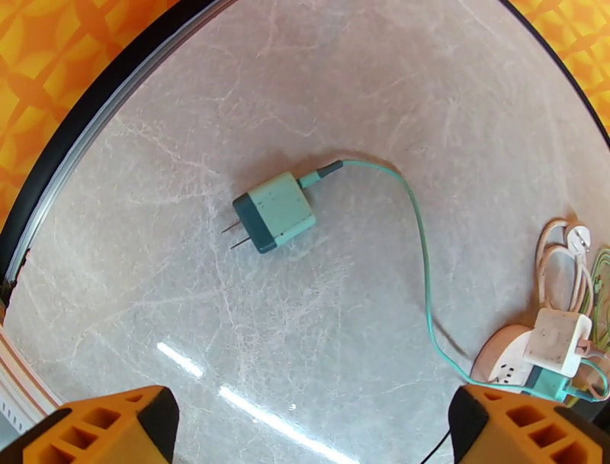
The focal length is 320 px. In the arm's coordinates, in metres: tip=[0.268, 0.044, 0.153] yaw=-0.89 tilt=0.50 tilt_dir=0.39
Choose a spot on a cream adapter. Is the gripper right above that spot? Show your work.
Cream adapter: pixel (561, 342)
Where the gripper would land: (278, 311)
Error right in the picture ≈ 0.229 m
Error up in the picture ≈ -0.035 m
Picture right, in the arm's axes = (cos(yaw), sin(yaw)) = (cos(-0.89), sin(-0.89)) = (0.629, -0.777)
Picture up, in the arm's axes = (-sin(yaw), cos(yaw)) = (0.777, 0.629)
Move = error right × picture right + error up × picture up = 0.229 × (0.629, -0.777) + (-0.035) × (0.777, 0.629) = (0.117, -0.200) m
Target = tip + move = (0.268, 0.044) + (0.117, -0.200) = (0.385, -0.156) m
Length of the move = √(0.117² + (-0.200)²) = 0.232 m
Lined up (within 0.02 m)? 0.232 ≥ 0.02, so no
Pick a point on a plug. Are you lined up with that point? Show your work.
Plug: pixel (274, 211)
Where the gripper would land: (278, 311)
Error right in the picture ≈ -0.006 m
Error up in the picture ≈ 0.069 m
Picture right, in the arm's axes = (cos(yaw), sin(yaw)) = (cos(-0.89), sin(-0.89)) = (0.629, -0.777)
Picture up, in the arm's axes = (-sin(yaw), cos(yaw)) = (0.777, 0.629)
Move = error right × picture right + error up × picture up = -0.006 × (0.629, -0.777) + 0.069 × (0.777, 0.629) = (0.050, 0.048) m
Target = tip + move = (0.268, 0.044) + (0.050, 0.048) = (0.318, 0.092) m
Length of the move = √(0.050² + 0.048²) = 0.069 m
Lined up (within 0.02 m)? 0.069 ≥ 0.02, so no
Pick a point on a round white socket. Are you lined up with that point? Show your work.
Round white socket: pixel (507, 364)
Where the gripper would land: (278, 311)
Error right in the picture ≈ 0.201 m
Error up in the picture ≈ -0.060 m
Picture right, in the arm's axes = (cos(yaw), sin(yaw)) = (cos(-0.89), sin(-0.89)) = (0.629, -0.777)
Picture up, in the arm's axes = (-sin(yaw), cos(yaw)) = (0.777, 0.629)
Move = error right × picture right + error up × picture up = 0.201 × (0.629, -0.777) + (-0.060) × (0.777, 0.629) = (0.080, -0.194) m
Target = tip + move = (0.268, 0.044) + (0.080, -0.194) = (0.348, -0.150) m
Length of the move = √(0.080² + (-0.194)²) = 0.210 m
Lined up (within 0.02 m)? 0.210 ≥ 0.02, so no
